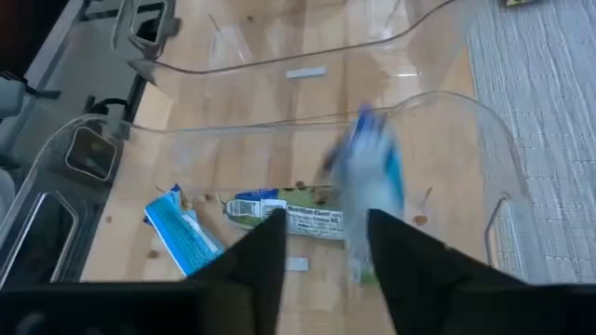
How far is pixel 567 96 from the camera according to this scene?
0.231 metres

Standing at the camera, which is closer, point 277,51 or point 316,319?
point 316,319

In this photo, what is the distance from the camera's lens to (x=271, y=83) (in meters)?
0.304

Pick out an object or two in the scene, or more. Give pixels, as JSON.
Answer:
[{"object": "blue-wrapped granola bar", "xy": [370, 177]}]

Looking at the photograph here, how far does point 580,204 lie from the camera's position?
20.0 cm

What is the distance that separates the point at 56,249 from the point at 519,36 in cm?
44.2

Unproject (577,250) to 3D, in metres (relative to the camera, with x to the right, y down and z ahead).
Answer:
(0.176, 0.052, 0.189)

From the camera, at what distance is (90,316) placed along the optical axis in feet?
0.118

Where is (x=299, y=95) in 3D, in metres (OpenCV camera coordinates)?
(0.000, -0.071, 0.289)

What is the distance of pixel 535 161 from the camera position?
0.217 m

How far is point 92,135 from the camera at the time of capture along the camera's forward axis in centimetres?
28.4

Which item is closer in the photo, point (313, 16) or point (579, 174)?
point (579, 174)

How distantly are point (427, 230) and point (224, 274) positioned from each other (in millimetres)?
189

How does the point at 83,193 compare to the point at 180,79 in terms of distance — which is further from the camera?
the point at 180,79

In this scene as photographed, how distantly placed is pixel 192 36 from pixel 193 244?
0.877 feet

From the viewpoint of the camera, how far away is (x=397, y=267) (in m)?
0.081

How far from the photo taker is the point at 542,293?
0.128 ft

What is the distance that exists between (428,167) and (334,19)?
0.192 metres
